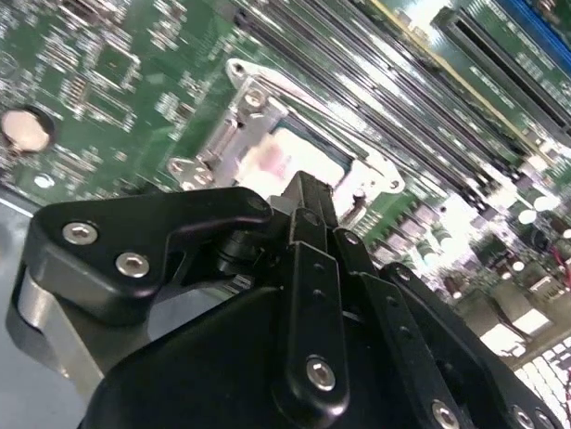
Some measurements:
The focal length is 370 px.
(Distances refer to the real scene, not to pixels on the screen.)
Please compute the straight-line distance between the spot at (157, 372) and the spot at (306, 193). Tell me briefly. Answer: I'd say 97 millimeters.
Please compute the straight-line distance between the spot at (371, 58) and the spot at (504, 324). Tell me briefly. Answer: I'd say 160 millimeters.
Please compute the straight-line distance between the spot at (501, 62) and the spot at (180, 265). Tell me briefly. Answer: I'd say 156 millimeters.
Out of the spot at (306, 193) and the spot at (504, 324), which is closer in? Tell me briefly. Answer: That would be the spot at (306, 193).
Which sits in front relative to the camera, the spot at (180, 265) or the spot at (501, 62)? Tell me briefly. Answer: The spot at (180, 265) is closer.
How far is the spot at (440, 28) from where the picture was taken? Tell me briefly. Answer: It's roughly 154 millimeters from the lens.
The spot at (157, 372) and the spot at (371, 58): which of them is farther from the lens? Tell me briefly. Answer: The spot at (371, 58).
